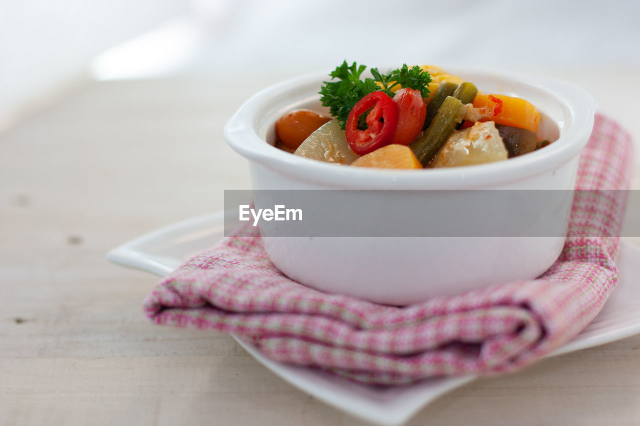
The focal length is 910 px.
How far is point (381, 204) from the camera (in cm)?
29.8
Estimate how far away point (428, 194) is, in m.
0.294
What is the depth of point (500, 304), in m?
0.283
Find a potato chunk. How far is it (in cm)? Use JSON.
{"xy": [472, 147], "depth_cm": 32.0}
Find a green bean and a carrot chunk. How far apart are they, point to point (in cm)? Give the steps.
Green bean: at (438, 130), depth ≈ 33.9 cm
Carrot chunk: at (390, 158), depth ≈ 31.6 cm
Difference in the image plane ≈ 2.3 cm
Depth difference = 33.9 − 31.6 = 2.3 cm
Total distance = √(difference in the image plane² + depth difference²) = √(2.3² + 2.3²) = 3.3 cm
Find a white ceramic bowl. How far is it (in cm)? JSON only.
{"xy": [414, 255], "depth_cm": 30.7}
